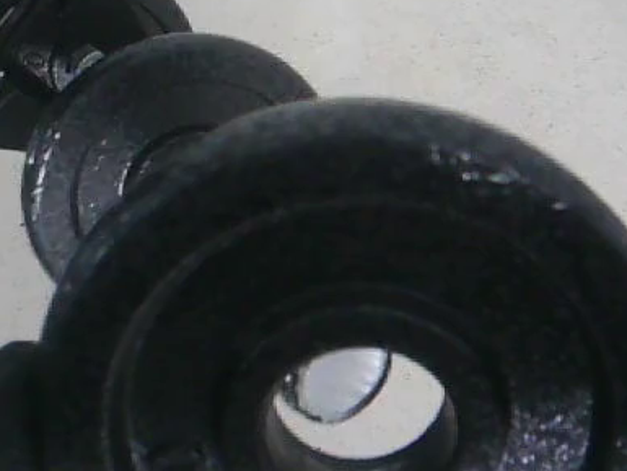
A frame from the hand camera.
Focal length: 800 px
[request] closer one? the inner disc located at (140, 136) / the black plate located at (525, 307)
[reply] The black plate
[request] What is the Euclidean distance between the spot at (274, 131) and the spot at (339, 328)? Use mm.
[reply] Around 25mm
[request] Give me the depth of the spot at (512, 450). Use mm.
[reply] Around 101mm
